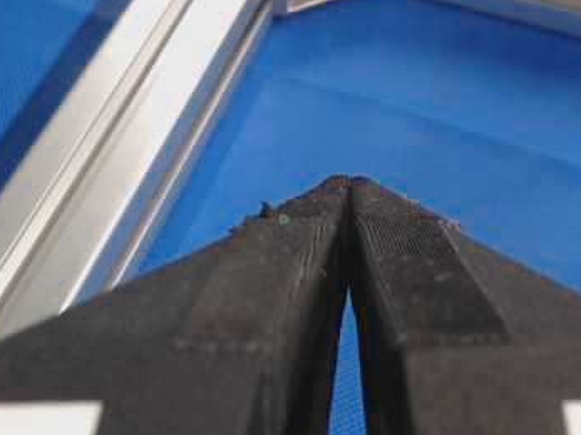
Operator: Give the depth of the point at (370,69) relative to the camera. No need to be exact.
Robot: 312 millimeters
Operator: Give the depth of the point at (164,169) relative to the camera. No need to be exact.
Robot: 266 millimeters
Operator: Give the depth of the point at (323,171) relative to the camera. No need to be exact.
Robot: 288 millimeters
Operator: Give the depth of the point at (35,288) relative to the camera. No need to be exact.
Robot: 238 millimeters
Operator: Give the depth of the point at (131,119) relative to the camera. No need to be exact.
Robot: 270 millimeters
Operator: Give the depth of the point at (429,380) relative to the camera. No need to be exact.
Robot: 71 millimeters
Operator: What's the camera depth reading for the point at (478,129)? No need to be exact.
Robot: 299 millimeters
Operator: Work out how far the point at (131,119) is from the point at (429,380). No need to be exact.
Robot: 208 millimeters
